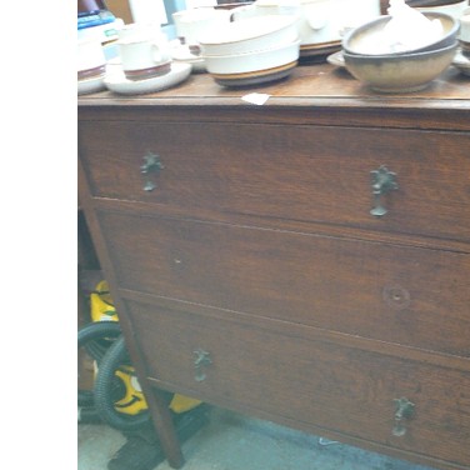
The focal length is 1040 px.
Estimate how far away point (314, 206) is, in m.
1.659
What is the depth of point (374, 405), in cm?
181.1
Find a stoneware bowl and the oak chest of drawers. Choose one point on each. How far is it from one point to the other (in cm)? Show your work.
Stoneware bowl: pixel (378, 41), depth ~ 156.8 cm
Oak chest of drawers: pixel (334, 260), depth ~ 169.3 cm
Offset in the image plane ~ 33.0 cm
Depth offset = 169.3 - 156.8 = 12.5 cm
Straight-line distance = sqrt(offset in the image plane**2 + depth offset**2) = sqrt(33.0**2 + 12.5**2) = 35.3 cm
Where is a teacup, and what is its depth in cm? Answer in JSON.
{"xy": [144, 51], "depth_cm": 177.1}
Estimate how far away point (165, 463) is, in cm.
229.3
